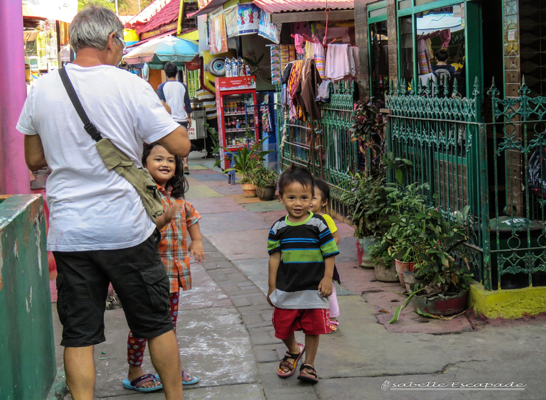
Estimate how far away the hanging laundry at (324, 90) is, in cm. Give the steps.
Endpoints: (326, 79), (323, 102)
True size ≈ 29.8 cm
Size in pixels = sqrt((326 - 323)^2 + (102 - 79)^2) = 23 px
Focal length ≈ 620 px
Distance from the camera = focal length * true size / size in pixels = 620 * 29.8 / 23 = 803.3 cm
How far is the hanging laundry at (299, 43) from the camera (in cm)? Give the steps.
Endpoints: (298, 33), (300, 53)
True size ≈ 32.5 cm
Size in pixels = sqrt((300 - 298)^2 + (53 - 33)^2) = 20 px
Distance from the camera = focal length * true size / size in pixels = 620 * 32.5 / 20 = 1007.5 cm
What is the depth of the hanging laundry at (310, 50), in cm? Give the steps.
Endpoints: (308, 40), (306, 59)
True size ≈ 29.3 cm
Size in pixels = sqrt((308 - 306)^2 + (59 - 40)^2) = 19 px
Distance from the camera = focal length * true size / size in pixels = 620 * 29.3 / 19 = 956.1 cm
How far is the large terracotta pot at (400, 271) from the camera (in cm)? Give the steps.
Endpoints: (404, 262), (404, 287)
True size ≈ 21.3 cm
Size in pixels = 287 - 262 = 25 px
Distance from the camera = focal length * true size / size in pixels = 620 * 21.3 / 25 = 528.2 cm
